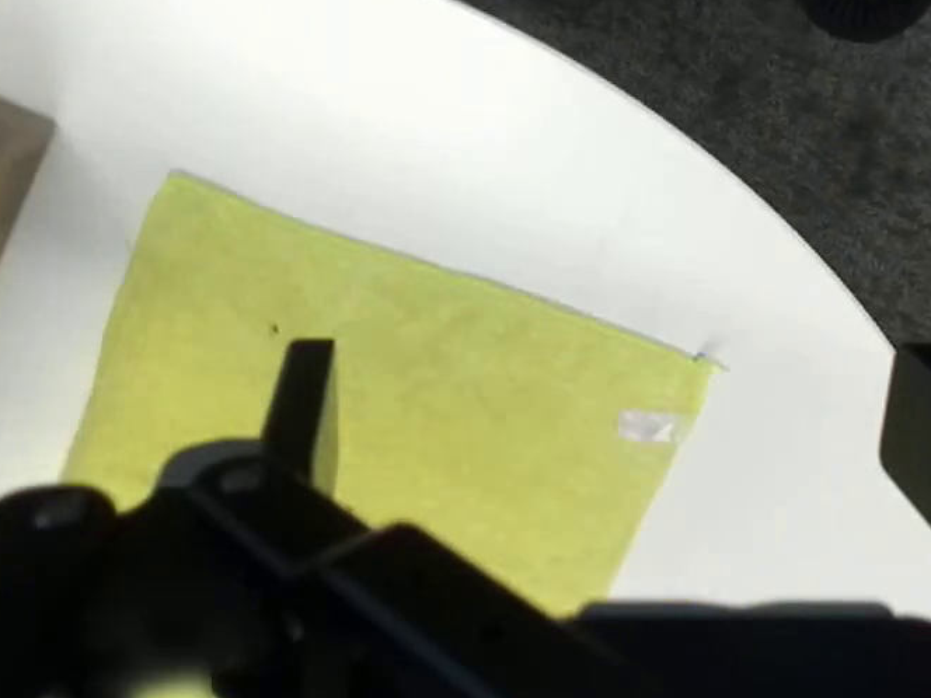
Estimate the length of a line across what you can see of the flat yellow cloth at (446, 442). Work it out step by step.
Real size ~ 31.0 cm
Edge pixels: (108, 325), (646, 511)
Size in the image = sqrt((646 - 108)**2 + (511 - 325)**2) = 569 px
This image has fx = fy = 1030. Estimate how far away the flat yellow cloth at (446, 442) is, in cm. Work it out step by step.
Distance = focal length * real size / size in the image = 1030 * 31.0 / 569 = 56.1 cm
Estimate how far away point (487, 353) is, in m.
0.545
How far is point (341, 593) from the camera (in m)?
0.090
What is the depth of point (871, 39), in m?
1.363
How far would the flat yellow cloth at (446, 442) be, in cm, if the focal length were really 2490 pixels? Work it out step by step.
Distance = focal length * real size / size in the image = 2490 * 31.0 / 569 = 135.7 cm
